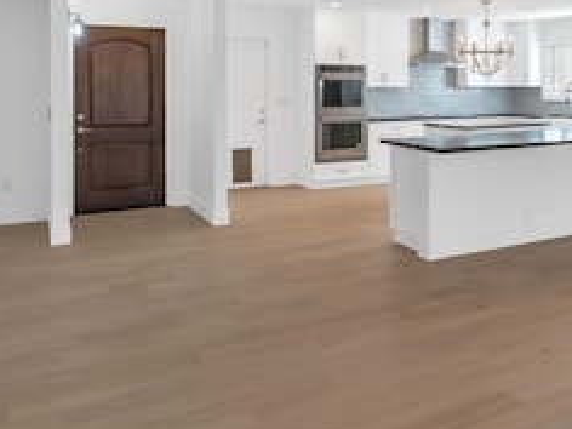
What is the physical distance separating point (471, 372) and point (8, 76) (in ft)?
19.3

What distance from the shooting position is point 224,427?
3.12 metres

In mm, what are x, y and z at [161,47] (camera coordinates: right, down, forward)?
(-1378, -1957, 8051)

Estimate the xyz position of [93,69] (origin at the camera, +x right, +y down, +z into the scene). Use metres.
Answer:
(-2.02, -1.63, 7.84)

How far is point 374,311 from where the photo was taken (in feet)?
14.2

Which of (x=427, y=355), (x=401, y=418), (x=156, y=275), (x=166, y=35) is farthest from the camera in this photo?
(x=166, y=35)

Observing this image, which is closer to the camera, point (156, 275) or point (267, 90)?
point (156, 275)

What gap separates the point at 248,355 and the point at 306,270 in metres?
1.56

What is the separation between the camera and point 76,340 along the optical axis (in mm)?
4245

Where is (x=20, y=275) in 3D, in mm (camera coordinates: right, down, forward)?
(-1868, 386, 5692)

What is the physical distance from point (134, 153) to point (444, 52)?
459 centimetres

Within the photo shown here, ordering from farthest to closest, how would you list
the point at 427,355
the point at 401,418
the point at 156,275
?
the point at 156,275
the point at 427,355
the point at 401,418

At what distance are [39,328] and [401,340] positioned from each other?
2117mm

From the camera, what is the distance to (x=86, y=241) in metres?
6.71

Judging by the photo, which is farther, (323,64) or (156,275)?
(323,64)

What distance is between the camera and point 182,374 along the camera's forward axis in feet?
12.0

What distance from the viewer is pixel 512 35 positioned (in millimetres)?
10073

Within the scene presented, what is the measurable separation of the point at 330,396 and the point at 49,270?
3.19 metres

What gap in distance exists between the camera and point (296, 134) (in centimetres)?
926

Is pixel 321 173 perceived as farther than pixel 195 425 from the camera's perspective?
Yes

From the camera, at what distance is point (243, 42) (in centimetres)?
881

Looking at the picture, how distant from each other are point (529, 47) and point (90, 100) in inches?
250

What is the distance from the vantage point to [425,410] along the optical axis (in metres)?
3.05
